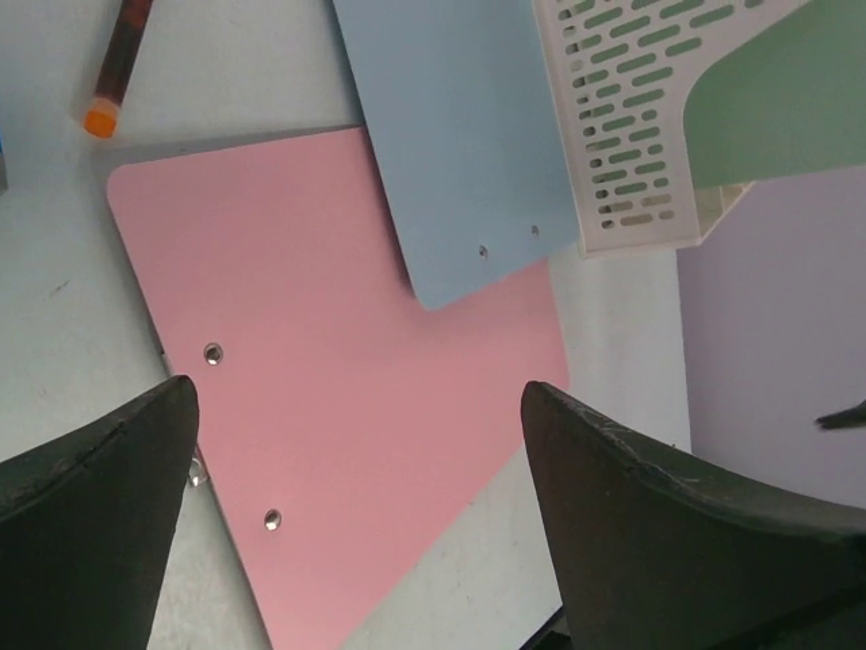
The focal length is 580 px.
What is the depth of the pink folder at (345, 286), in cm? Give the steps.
Physical span ~ 21.8 cm
Edges: (292, 140), (437, 535)
Span in the image = sqrt((437 - 292)**2 + (535 - 140)**2) = 421 px
Depth = focal length * physical span / span in the image = 580 * 21.8 / 421 = 30.0 cm
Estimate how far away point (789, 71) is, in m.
0.35
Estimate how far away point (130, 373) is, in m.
0.21
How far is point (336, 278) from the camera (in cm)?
27.7
